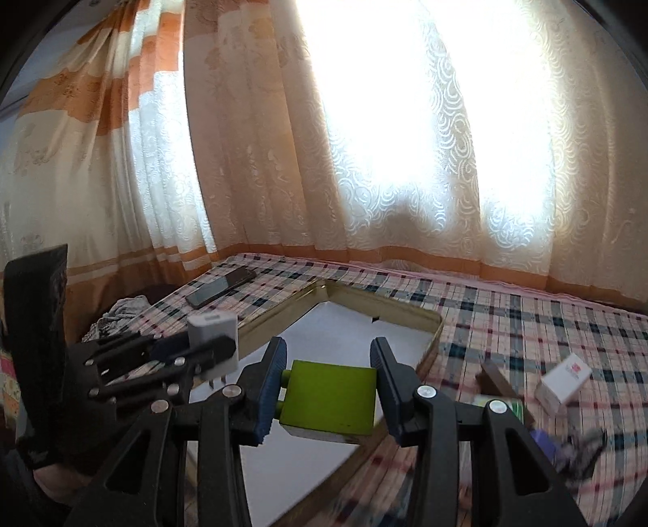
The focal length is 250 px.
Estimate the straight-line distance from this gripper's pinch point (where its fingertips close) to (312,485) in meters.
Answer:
0.136

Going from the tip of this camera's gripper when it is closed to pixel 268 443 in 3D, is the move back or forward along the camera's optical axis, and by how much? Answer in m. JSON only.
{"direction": "forward", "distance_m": 0.064}

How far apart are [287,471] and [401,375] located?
16.4 centimetres

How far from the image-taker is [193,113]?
489 mm

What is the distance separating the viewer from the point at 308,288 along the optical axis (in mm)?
362

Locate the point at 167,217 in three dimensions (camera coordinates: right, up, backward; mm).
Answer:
(-602, 233, -776)

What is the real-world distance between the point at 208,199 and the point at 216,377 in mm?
598

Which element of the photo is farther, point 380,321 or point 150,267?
point 150,267

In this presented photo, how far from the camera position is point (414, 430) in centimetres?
6.3

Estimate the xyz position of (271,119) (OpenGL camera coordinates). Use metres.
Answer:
(-0.118, 0.341, -0.443)

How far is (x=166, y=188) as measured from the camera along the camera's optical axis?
65.8cm

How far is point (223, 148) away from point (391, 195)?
43.8 centimetres

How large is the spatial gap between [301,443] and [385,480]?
0.084 meters

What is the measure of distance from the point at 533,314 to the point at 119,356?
49.9cm

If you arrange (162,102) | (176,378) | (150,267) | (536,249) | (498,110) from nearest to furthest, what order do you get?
(176,378) → (498,110) → (536,249) → (162,102) → (150,267)

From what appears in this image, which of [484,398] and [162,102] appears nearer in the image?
[484,398]

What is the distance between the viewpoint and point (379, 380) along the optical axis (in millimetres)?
98

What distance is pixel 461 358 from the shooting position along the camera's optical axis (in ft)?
0.843

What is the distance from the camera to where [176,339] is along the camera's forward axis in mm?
157

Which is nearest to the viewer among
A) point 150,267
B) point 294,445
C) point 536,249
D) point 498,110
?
point 294,445

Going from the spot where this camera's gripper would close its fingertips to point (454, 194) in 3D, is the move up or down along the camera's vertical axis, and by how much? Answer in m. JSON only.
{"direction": "up", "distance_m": 0.176}

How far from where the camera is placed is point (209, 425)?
58mm

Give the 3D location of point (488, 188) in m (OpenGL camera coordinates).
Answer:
(0.262, 0.148, -0.322)

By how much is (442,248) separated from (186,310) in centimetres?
50.9

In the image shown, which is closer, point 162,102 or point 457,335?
point 457,335

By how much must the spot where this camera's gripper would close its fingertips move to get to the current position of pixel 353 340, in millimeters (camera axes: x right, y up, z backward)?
(33, -41, -180)

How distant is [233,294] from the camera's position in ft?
1.553
